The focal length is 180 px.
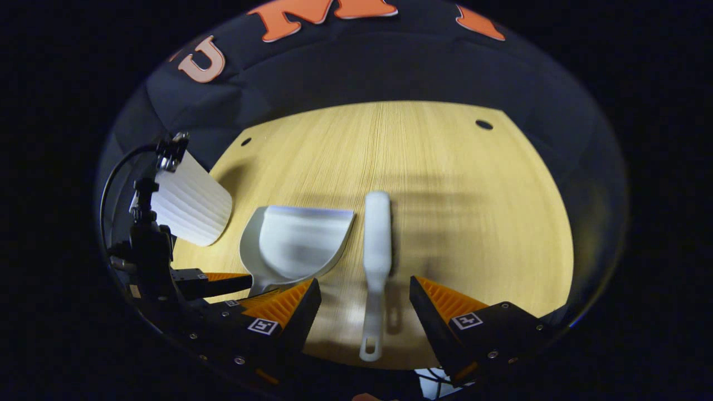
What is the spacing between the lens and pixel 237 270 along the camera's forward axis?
0.284 meters
